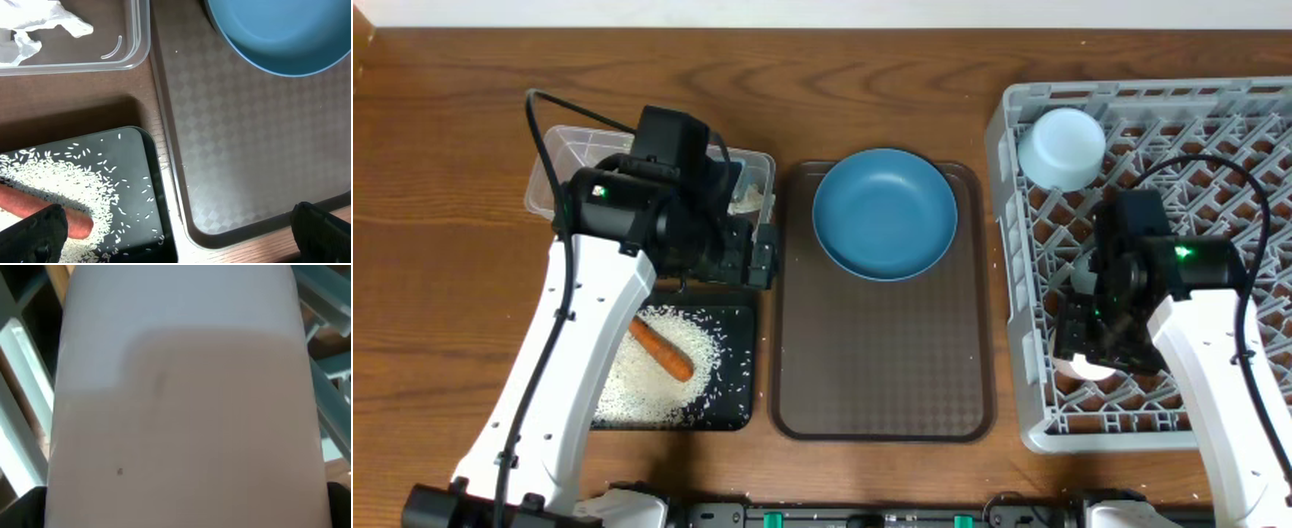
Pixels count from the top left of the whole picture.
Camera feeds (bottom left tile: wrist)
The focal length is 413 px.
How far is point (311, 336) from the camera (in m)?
0.204
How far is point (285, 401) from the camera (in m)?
0.079
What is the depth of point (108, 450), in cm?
7.2
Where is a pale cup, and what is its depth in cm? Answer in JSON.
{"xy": [184, 384], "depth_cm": 7.4}
